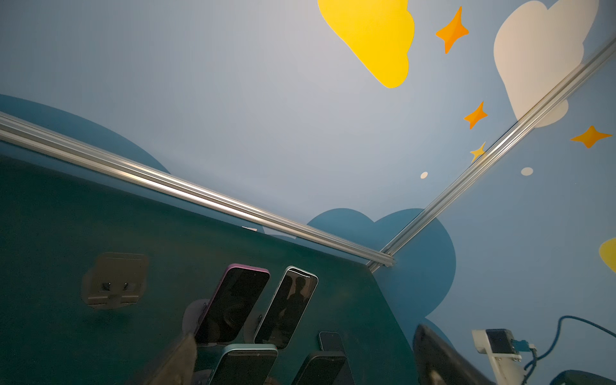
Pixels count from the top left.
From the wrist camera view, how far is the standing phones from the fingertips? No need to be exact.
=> 0.27 meters
